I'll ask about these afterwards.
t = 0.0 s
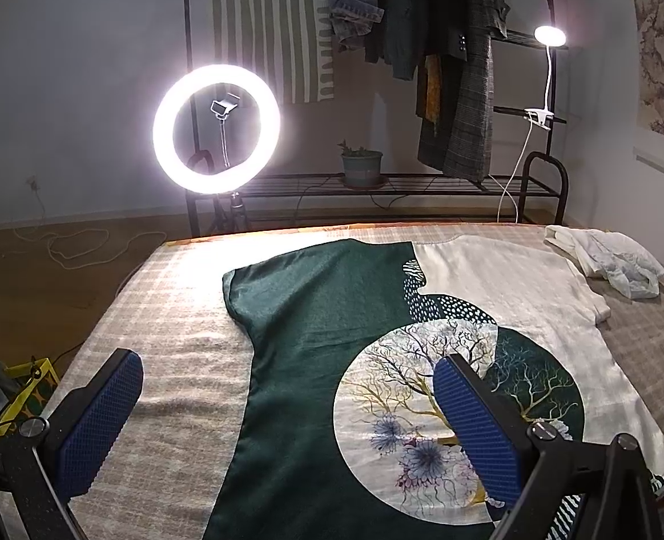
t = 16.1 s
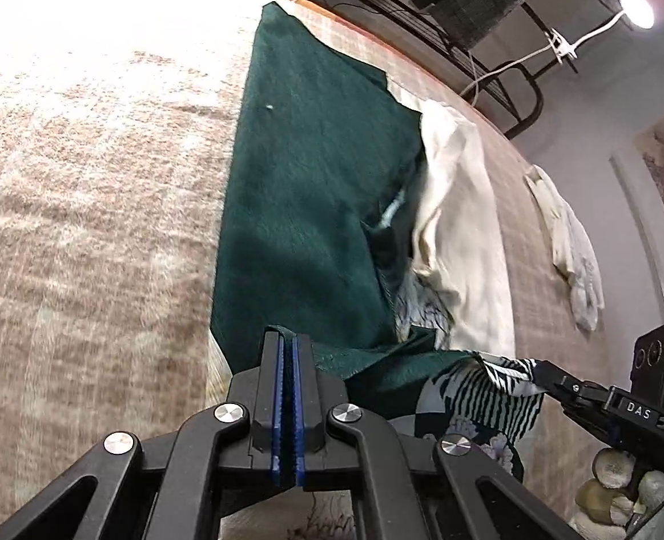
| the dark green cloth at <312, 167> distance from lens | 0.22 metres |
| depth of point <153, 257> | 0.15 metres |
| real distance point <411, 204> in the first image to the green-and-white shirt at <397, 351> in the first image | 1.28 metres |
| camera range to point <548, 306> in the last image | 0.38 metres |
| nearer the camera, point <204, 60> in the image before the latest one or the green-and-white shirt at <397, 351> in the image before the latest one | The green-and-white shirt at <397, 351> in the image before the latest one |
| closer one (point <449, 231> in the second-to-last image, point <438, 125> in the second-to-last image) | Point <449, 231> in the second-to-last image |
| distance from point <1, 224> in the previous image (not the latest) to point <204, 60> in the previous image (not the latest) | 1.68 metres |
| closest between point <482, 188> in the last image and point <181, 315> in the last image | Point <181, 315> in the last image |
